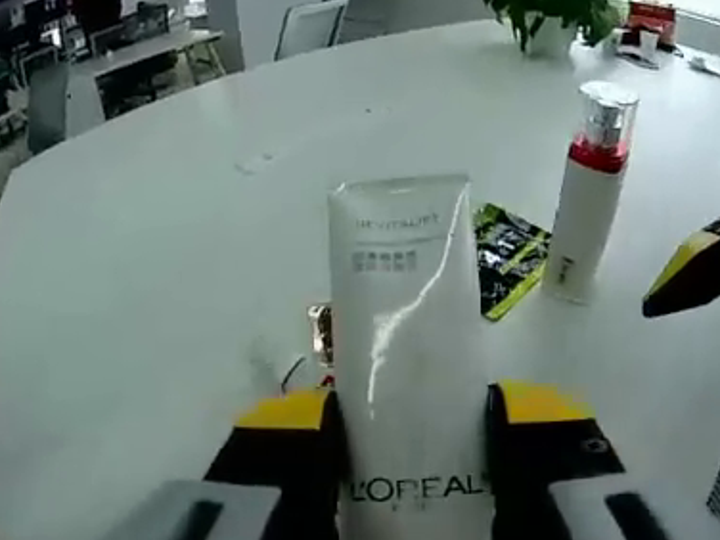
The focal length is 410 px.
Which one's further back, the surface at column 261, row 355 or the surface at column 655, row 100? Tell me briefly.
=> The surface at column 655, row 100.
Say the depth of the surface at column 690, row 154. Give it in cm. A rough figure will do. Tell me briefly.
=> Approximately 44cm.
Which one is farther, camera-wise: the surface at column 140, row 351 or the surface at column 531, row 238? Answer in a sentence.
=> The surface at column 531, row 238 is the more distant one.
